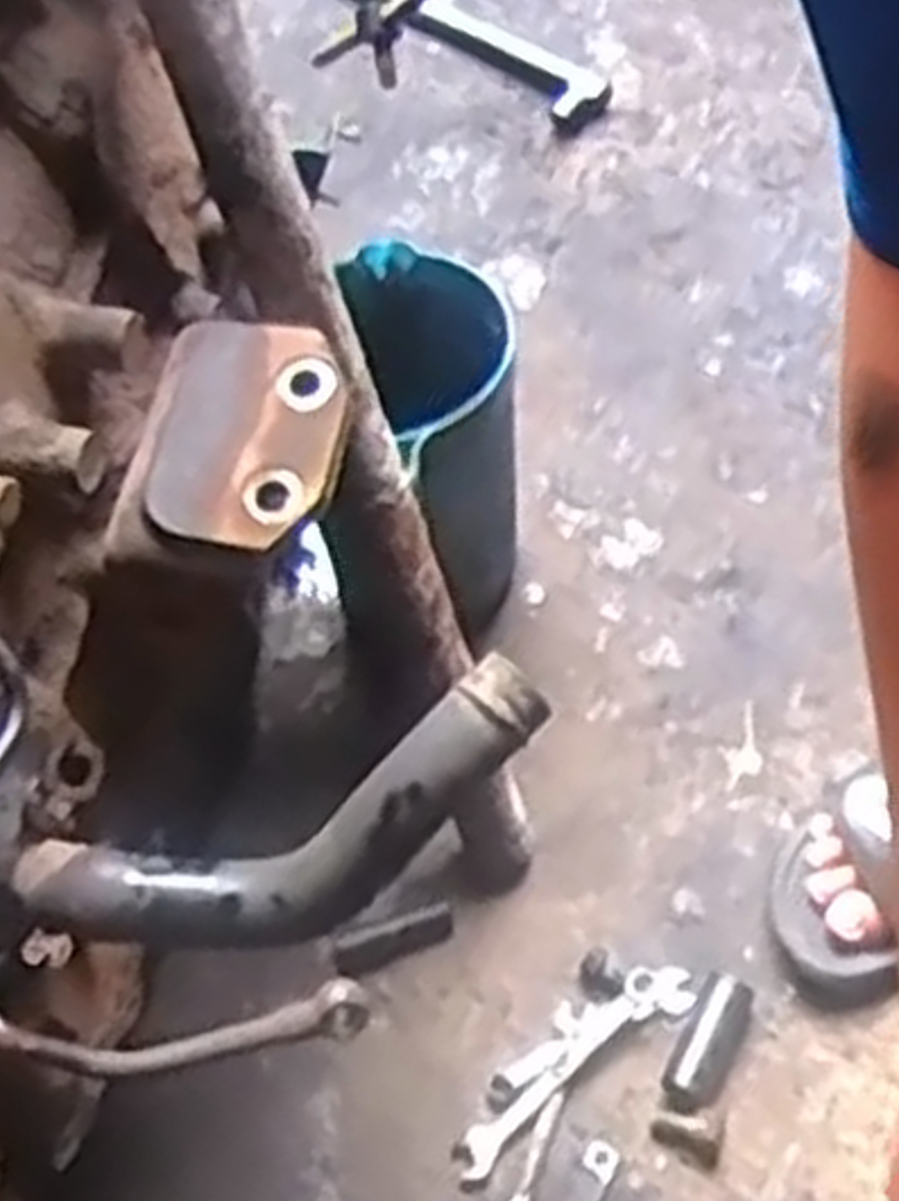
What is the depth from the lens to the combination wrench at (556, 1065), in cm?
101.8
